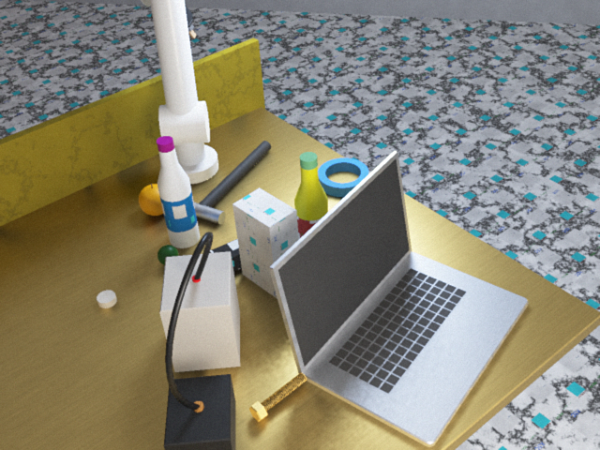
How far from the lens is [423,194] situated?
9.034 ft

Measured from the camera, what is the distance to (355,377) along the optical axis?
45.49 inches

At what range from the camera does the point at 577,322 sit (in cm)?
123.4

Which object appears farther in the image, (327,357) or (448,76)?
(448,76)

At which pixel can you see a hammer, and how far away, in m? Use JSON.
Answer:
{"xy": [227, 185], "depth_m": 1.555}

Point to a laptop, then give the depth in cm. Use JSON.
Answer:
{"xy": [387, 313], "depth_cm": 125.5}

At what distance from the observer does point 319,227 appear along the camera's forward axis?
3.677 ft

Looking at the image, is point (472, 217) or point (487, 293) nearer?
point (487, 293)

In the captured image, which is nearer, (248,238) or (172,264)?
(172,264)

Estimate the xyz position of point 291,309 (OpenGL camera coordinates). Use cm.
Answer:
(-1.3, -12.8, -110.5)

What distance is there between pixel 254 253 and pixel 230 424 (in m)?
0.349

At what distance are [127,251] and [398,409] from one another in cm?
63.2

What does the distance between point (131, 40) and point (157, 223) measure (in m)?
2.689

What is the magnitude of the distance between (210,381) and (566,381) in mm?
1326

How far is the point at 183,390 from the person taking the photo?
1079mm

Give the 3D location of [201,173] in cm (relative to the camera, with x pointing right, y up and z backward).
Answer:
(-21.3, 11.0, -158.6)

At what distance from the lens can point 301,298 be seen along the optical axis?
1.121 metres

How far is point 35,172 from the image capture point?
1.518 m

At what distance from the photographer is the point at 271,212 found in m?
1.240
